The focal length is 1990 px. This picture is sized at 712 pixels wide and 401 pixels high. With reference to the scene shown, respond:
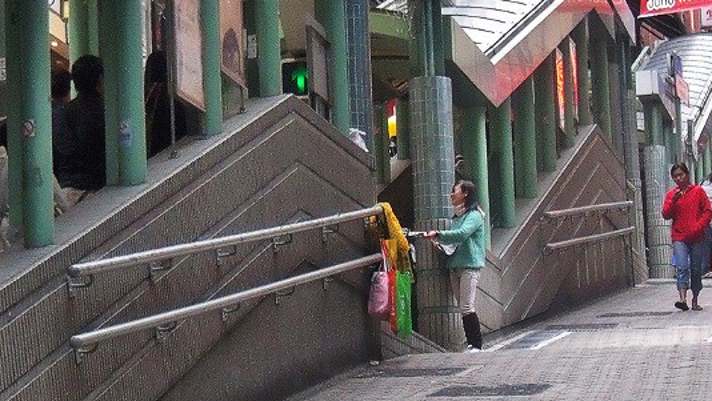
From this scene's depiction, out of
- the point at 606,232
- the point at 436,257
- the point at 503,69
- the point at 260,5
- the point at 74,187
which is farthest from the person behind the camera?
the point at 606,232

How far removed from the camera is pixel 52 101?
11008 mm

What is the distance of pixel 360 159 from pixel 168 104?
11.6 ft

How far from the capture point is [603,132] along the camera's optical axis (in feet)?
86.1

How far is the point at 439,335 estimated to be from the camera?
55.1 ft

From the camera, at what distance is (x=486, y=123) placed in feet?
67.5

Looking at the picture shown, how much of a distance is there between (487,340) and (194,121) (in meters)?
6.57

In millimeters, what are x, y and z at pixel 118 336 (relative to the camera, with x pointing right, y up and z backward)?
(-1147, -656, -9553)

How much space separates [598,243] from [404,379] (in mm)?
10984

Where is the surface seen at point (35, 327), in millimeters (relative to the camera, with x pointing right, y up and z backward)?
(-1423, -562, -8783)

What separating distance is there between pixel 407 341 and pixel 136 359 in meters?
6.23

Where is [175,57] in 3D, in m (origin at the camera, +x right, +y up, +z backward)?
(-1.05, 0.83, -11.53)

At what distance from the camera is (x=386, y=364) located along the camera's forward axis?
14.9 m

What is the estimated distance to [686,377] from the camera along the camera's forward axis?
12.9 meters

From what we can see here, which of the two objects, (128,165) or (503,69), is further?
(503,69)

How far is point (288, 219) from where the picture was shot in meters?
12.9

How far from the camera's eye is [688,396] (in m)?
11.8

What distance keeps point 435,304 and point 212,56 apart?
5207 millimetres

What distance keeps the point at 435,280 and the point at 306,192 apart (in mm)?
3527

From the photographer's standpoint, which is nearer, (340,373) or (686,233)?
(340,373)

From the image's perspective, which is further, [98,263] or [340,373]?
[340,373]

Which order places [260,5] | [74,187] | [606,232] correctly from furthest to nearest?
1. [606,232]
2. [260,5]
3. [74,187]

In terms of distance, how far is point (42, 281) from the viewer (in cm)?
893
